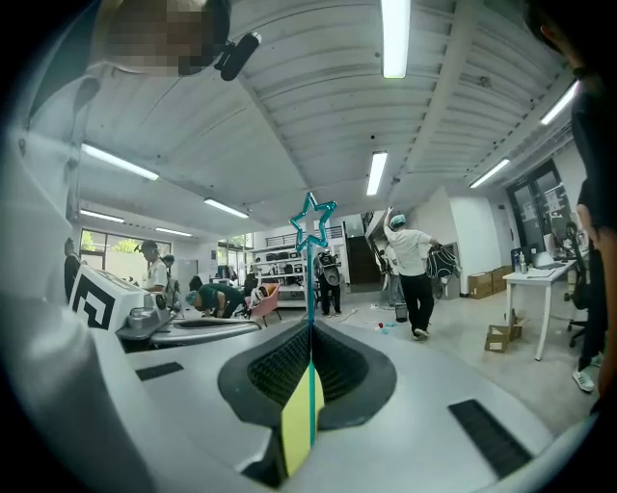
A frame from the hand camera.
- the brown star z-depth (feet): not in view
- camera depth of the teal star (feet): 15.0
